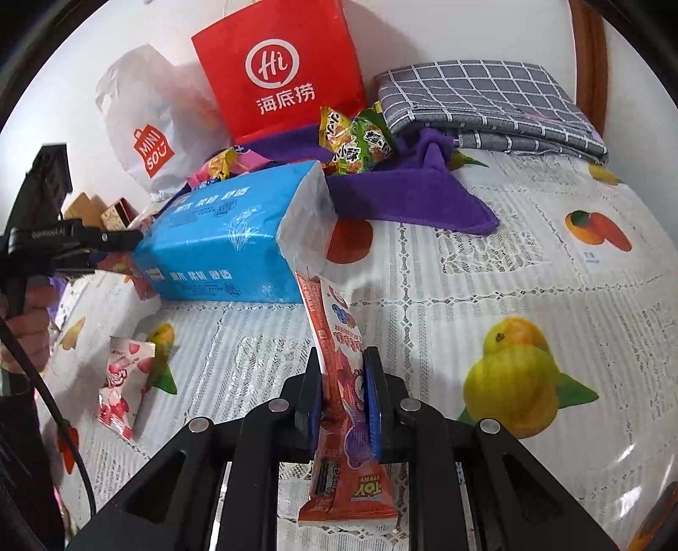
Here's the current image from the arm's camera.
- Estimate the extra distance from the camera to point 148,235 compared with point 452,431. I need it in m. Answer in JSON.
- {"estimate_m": 0.101}
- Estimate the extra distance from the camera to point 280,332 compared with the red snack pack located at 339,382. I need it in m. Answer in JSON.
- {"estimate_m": 0.056}
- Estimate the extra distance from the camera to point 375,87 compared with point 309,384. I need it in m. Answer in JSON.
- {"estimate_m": 0.255}
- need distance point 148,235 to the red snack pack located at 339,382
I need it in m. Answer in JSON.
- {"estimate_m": 0.195}
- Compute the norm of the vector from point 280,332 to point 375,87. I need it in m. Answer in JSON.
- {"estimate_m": 0.425}
